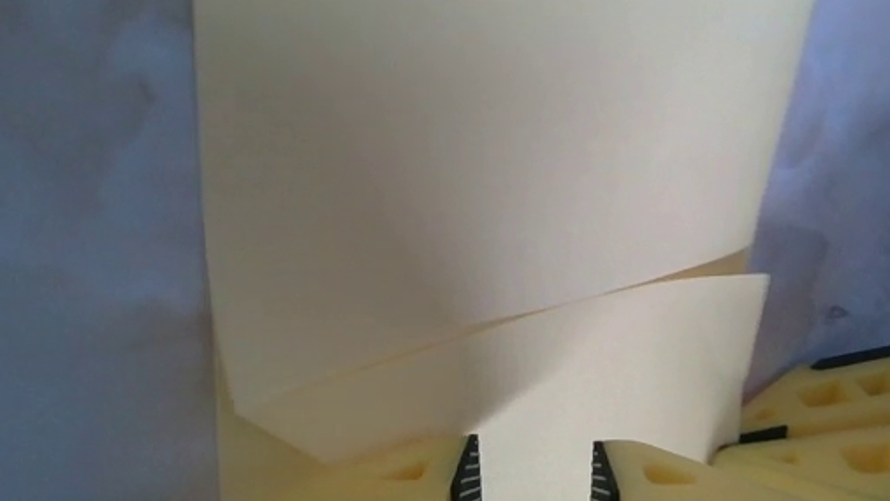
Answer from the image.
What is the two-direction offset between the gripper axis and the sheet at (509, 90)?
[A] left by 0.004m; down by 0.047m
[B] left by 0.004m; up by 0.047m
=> B
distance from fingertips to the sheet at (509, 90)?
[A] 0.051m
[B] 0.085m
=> A
